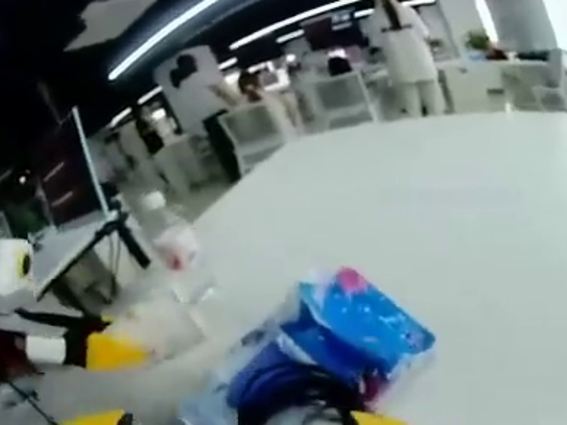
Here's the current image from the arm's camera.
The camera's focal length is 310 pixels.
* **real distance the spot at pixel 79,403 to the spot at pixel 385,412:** 0.40 m
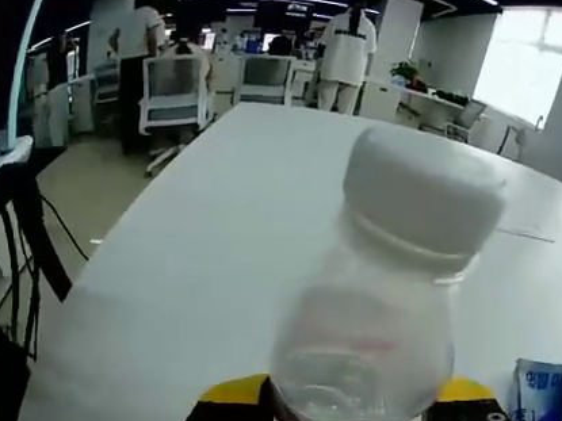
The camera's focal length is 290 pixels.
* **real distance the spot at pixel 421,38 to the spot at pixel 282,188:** 6.85 m
